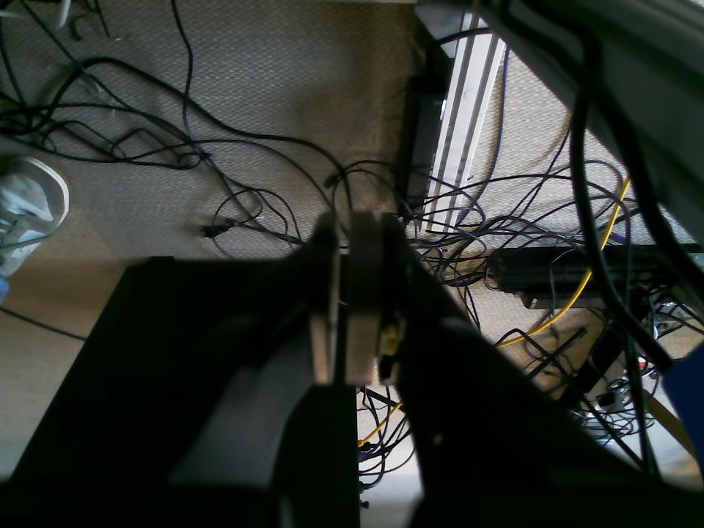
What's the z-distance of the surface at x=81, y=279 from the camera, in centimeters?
It's roughly 87.5 cm from the lens.
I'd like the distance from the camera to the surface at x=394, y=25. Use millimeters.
Roughly 523 mm.
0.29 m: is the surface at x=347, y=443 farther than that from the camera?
Yep.
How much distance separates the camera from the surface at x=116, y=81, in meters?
Maybe 0.582 m.
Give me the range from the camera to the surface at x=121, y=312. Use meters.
Close to 0.714 m.
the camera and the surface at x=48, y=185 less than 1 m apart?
Yep.
